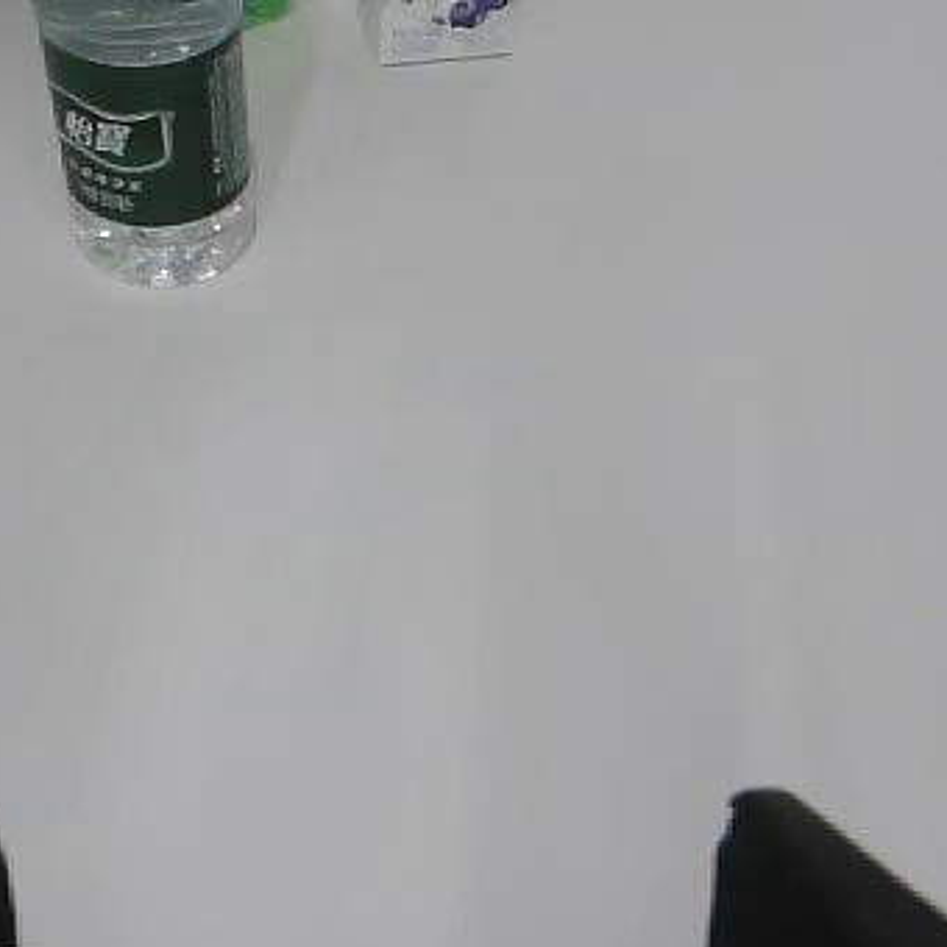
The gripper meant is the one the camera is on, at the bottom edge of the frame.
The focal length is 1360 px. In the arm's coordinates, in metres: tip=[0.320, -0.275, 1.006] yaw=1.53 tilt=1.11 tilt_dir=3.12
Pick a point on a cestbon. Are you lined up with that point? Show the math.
Cestbon: pixel (149, 143)
Going straight down, the gripper lands: below the image
Error right in the image ≈ -0.059 m
Error up in the image ≈ 0.287 m
Image right, in the arm's axes = (cos(yaw), sin(yaw)) = (cos(1.53), sin(1.53)) = (0.041, 0.999)
Image up, in the arm's axes = (-sin(yaw), cos(yaw)) = (-0.999, 0.041)
Move = error right × image right + error up × image up = -0.059 × (0.041, 0.999) + 0.287 × (-0.999, 0.041) = (-0.289, -0.047) m
Target = tip + move = (0.320, -0.275) + (-0.289, -0.047) = (0.031, -0.322) m
Distance to move = √((-0.289)² + (-0.047)²) = 0.293 m
Lined up (within 0.02 m)? 0.293 ≥ 0.02, so no
